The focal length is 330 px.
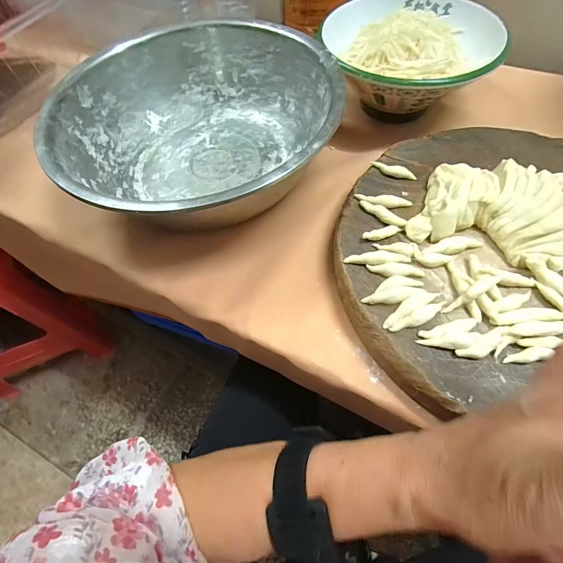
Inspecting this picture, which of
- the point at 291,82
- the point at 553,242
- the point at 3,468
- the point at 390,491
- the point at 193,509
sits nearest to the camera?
the point at 390,491

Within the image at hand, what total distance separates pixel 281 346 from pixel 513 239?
0.243m

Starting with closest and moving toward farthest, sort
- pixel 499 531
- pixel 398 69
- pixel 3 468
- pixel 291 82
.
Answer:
pixel 499 531
pixel 398 69
pixel 291 82
pixel 3 468

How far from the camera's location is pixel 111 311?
40.34 inches

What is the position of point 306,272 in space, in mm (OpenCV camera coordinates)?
(28, -10, 370)

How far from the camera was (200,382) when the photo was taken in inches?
39.46

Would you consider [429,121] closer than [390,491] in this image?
No

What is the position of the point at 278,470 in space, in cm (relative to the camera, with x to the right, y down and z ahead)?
(-0.2, 11.1, 19.4)

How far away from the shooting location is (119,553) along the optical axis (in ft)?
0.559

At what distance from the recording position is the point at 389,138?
0.496 m

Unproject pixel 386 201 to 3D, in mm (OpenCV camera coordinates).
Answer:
(113, -86, 356)

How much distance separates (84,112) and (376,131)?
405 mm

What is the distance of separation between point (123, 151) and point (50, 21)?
35.4cm

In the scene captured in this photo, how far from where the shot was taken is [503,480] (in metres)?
0.127

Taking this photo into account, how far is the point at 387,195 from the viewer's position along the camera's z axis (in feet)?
1.181

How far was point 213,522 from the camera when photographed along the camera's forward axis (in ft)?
0.627

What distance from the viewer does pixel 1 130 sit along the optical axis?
0.542 metres

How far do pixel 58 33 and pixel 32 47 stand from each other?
0.076 meters

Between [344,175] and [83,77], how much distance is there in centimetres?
35.7

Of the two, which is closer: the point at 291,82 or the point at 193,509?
the point at 193,509

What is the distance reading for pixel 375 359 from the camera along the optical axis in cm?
31.2

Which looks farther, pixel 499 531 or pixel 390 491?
pixel 390 491

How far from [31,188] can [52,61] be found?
31.7 cm
